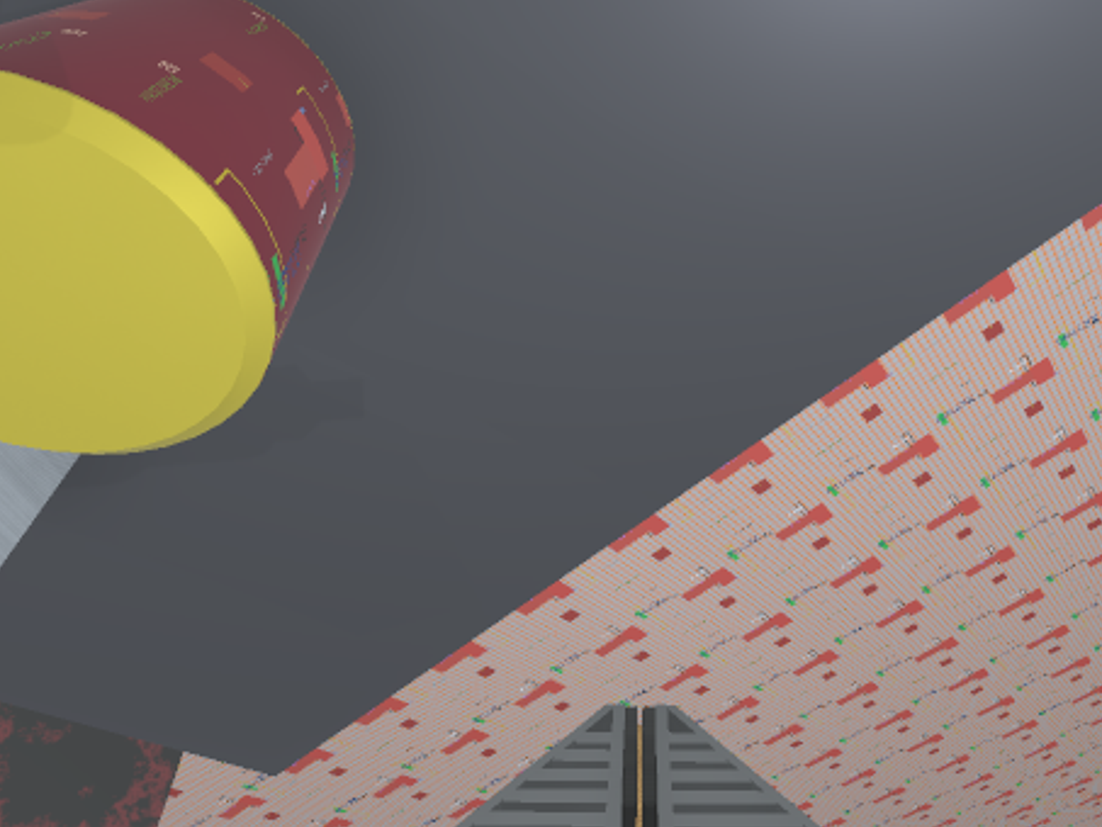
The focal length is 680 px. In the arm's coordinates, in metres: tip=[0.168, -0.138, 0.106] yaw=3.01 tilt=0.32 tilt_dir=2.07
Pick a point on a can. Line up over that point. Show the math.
Can: at (96, 217)
Spot straight below the gripper: (563, 316)
Gap right in the picture ≈ -0.080 m
Gap up in the picture ≈ 0.090 m
Picture right, in the arm's axes = (cos(yaw), sin(yaw)) = (cos(3.01), sin(3.01)) = (-0.991, 0.131)
Picture up, in the arm's axes = (-sin(yaw), cos(yaw)) = (-0.131, -0.991)
Move = gap right × picture right + gap up × picture up = -0.080 × (-0.991, 0.131) + 0.090 × (-0.131, -0.991) = (0.067, -0.100) m
Target = tip + move = (0.168, -0.138) + (0.067, -0.100) = (0.235, -0.238) m
Distance to move = √(0.067² + (-0.100)²) = 0.120 m
Lined up to begin with (within 0.02 m)? 0.120 ≥ 0.02, so no
